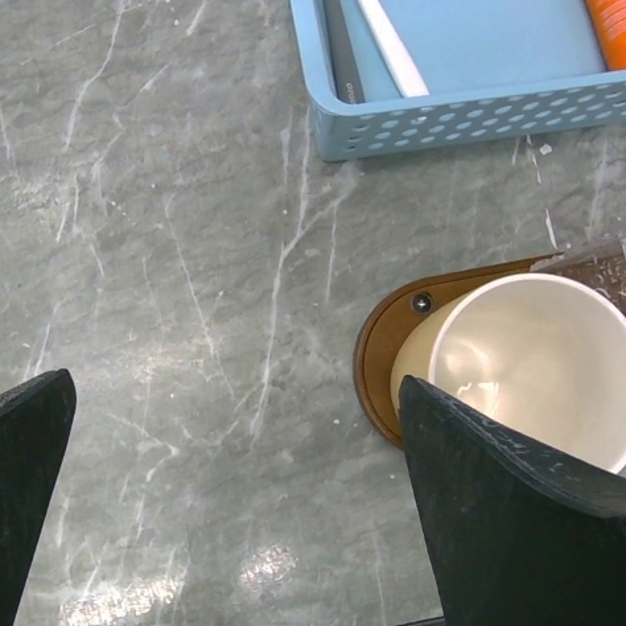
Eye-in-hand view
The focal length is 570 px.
Q1. Tell me the distance from the viewpoint to the toothbrush located at (396, 56). [millimeters]
A1. roughly 335 mm

Q2. In the direction the fingers point, how far is the tray located at (505, 56) ahead of the jaws? [millimeters]
A2. roughly 269 mm

Q3. Tell me the sideways offset of the toothbrush located at (396, 56) relative to the end effector. [millimeters]
A3. 86 mm to the right

Q4. Is the tray located at (505, 56) leftward or rightward of the gripper?
A4. right

